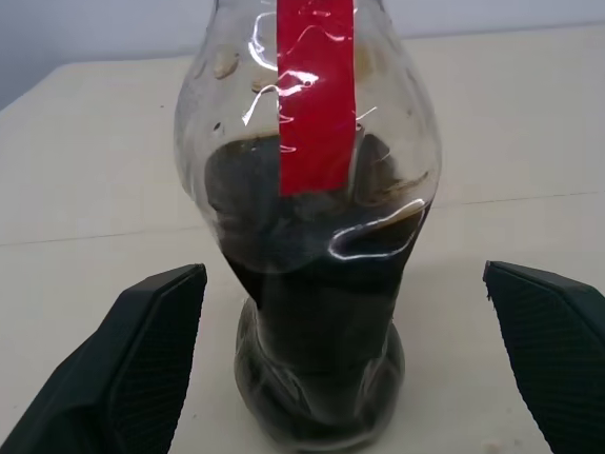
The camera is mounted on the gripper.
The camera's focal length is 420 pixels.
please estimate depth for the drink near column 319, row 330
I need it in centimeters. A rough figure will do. 9 cm
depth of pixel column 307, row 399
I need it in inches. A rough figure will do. 4 in
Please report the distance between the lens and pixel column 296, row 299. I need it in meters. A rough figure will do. 0.08 m
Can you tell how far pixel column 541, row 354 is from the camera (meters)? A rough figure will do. 0.08 m
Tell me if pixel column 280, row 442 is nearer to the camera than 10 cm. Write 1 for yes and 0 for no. 0
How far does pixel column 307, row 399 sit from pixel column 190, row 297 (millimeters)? 46 mm
